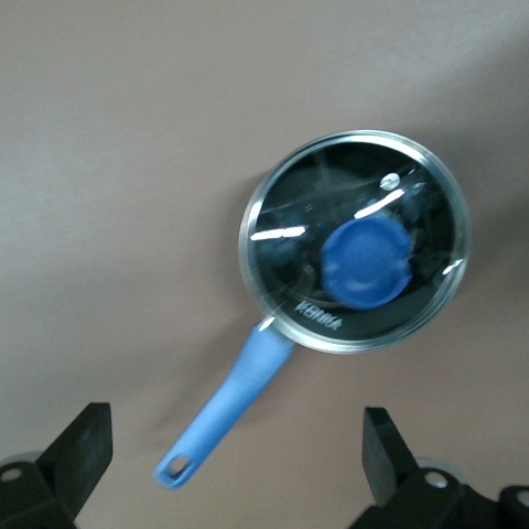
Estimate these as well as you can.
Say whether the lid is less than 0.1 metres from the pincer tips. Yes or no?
no
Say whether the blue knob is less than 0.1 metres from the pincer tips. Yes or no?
no
